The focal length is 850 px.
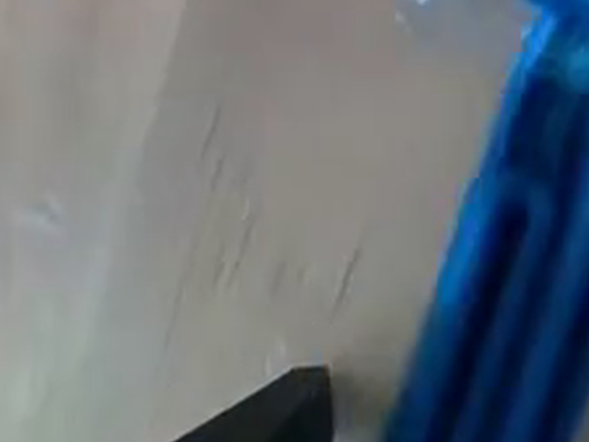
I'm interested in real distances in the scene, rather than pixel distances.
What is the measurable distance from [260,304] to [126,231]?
0.018 m

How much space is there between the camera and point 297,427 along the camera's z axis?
0.304 feet

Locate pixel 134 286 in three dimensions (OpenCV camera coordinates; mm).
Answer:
(-19, 8, 108)

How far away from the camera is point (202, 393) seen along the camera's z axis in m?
0.109

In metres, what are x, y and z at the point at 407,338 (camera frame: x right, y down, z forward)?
(0.014, 0.015, 0.104)

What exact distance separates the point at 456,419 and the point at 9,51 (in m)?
0.068

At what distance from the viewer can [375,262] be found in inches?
4.08

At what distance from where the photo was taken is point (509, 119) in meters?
0.098

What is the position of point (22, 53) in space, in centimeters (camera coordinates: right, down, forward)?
(-3.1, -1.9, 10.6)

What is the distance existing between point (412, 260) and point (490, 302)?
11 millimetres

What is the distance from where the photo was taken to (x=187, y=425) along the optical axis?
0.110 meters

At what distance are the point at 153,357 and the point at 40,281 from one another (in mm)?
16

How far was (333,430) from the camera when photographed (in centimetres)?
10.7

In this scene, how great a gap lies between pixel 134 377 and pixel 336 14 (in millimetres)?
51

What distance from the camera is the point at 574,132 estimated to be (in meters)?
0.096

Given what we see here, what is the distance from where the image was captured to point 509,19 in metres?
0.098

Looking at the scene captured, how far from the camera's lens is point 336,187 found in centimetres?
10.3
